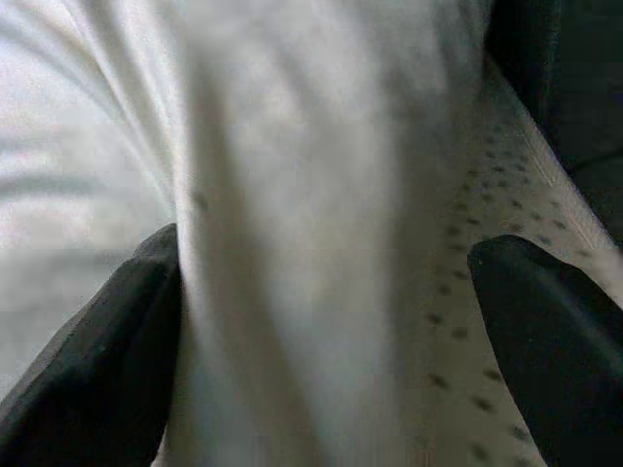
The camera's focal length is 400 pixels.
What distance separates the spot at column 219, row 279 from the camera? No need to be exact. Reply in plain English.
The depth is 8 cm.
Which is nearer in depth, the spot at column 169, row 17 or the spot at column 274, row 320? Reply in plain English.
I'd say the spot at column 274, row 320.
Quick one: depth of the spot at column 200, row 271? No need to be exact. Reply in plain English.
It's about 8 cm away.
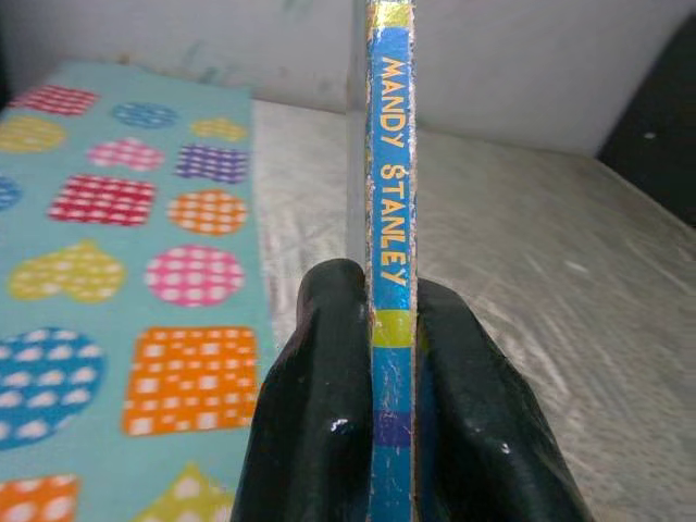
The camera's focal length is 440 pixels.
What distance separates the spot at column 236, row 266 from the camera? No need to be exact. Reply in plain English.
The depth is 64 cm.
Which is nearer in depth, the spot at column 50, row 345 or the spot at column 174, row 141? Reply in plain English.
I'd say the spot at column 50, row 345.
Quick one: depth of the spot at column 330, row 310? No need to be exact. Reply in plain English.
It's about 7 cm away.
